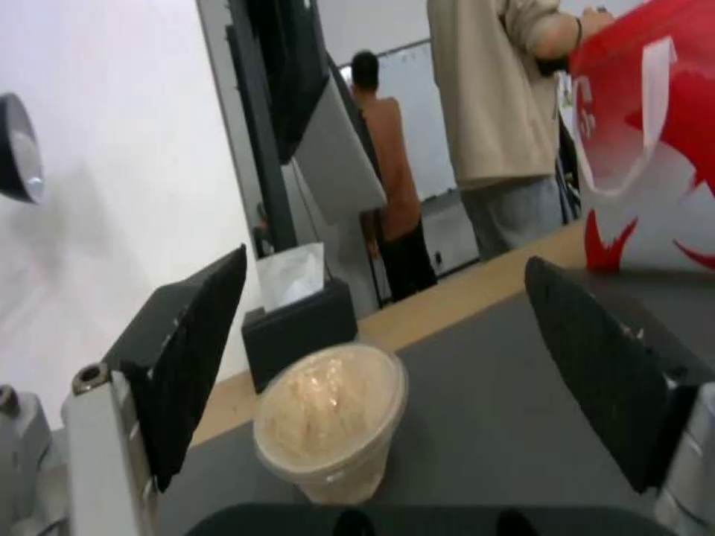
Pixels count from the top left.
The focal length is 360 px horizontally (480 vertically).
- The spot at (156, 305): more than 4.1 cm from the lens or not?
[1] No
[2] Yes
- [2] Yes
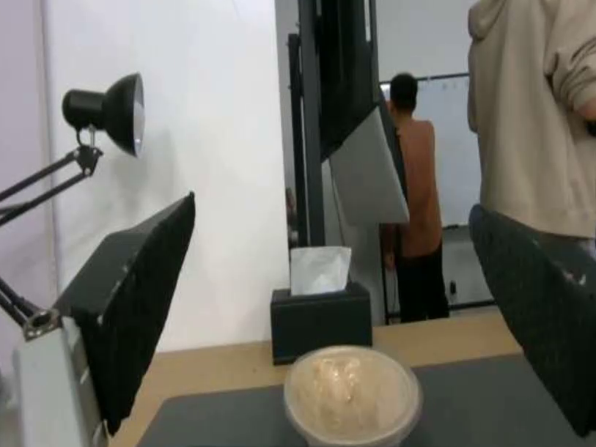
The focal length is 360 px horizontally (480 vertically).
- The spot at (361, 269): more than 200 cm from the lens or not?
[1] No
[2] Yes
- [2] Yes
